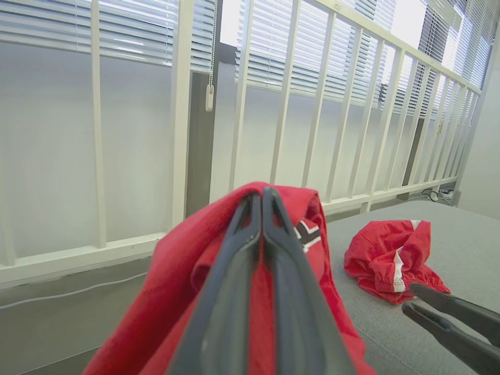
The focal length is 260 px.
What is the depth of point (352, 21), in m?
1.02
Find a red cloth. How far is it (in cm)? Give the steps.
Pixel: (389, 250)
Opposite edges: (346, 271), (430, 252)
Span in the image = sqrt((430 - 346)^2 + (271 - 252)^2) = 86 px
Real span ≈ 15.7 cm
Distance = focal length * real span / span in the image = 260 * 15.7 / 86 = 47.5 cm
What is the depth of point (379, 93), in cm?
139.2
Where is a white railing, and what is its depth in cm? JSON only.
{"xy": [438, 157], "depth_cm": 213.6}
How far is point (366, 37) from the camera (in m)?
1.17
